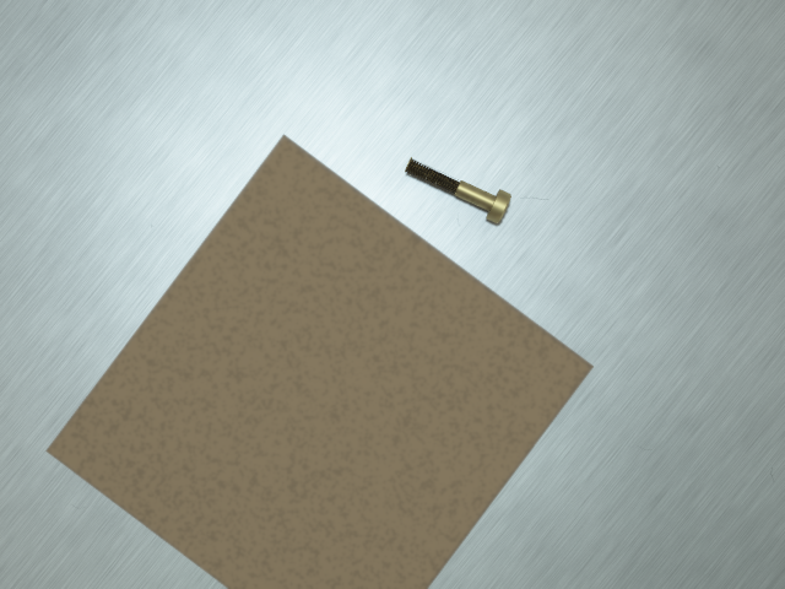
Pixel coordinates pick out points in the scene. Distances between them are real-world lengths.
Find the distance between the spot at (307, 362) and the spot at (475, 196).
22.4 cm

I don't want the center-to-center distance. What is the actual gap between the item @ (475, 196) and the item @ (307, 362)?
3.7 cm

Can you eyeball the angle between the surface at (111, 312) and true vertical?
90 degrees

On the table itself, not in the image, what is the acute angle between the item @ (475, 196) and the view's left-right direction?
25 degrees

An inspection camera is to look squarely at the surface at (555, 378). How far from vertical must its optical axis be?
0 degrees

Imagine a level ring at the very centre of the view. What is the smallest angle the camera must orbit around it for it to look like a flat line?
90 degrees

